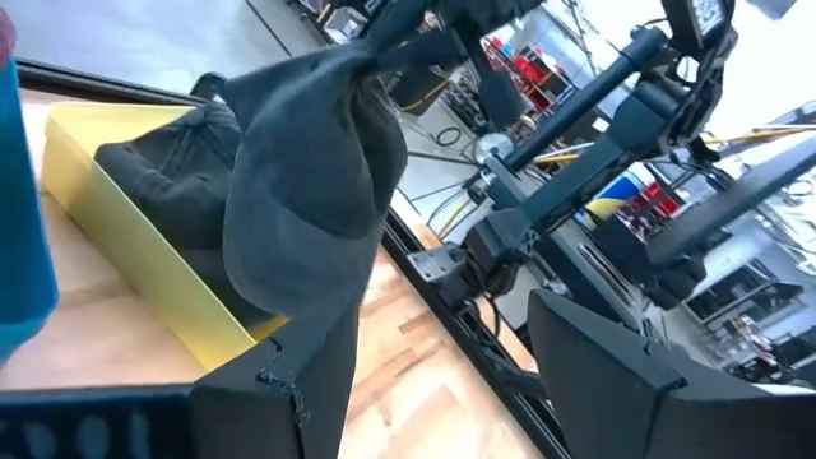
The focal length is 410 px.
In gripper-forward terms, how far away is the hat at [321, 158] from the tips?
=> The forward offset of the hat at [321, 158] from the gripper's fingertips along the approach axis is 19.6 cm.
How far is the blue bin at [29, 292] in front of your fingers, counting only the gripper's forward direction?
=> Looking down the gripper's axis, the fingertips are behind the blue bin at [29, 292] by 11.7 cm.
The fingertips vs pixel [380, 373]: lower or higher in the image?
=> The fingertips are higher in the image.
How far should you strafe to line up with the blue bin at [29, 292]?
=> Lining my fingers up with the blue bin at [29, 292] takes a sideways move of 23.6 cm left.
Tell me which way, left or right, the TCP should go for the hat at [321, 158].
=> Aligning the TCP with the hat at [321, 158] requires a shift to the left.
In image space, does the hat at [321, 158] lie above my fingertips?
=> Yes.
